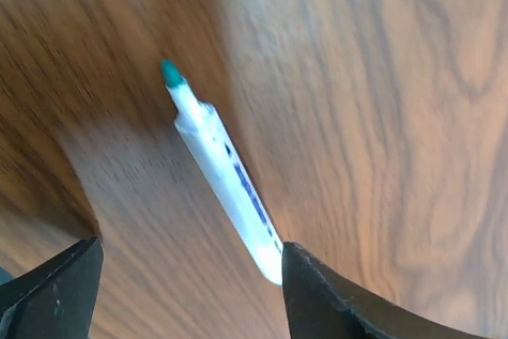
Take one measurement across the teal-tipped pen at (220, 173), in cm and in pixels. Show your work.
Physical size ≈ 1.4 cm
Edge pixels: (208, 181), (242, 161)
Size in pixels = √((242 − 208)² + (181 − 161)²) = 39 px
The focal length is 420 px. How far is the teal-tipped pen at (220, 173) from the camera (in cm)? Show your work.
Distance = focal length × physical size / size in pixels = 420 × 1.4 / 39 = 15.1 cm
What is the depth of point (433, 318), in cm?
25.8
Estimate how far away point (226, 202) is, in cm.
14.9
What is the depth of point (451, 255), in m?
0.212
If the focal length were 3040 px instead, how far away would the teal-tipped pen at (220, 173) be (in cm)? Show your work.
Distance = focal length × physical size / size in pixels = 3040 × 1.4 / 39 = 109.1 cm
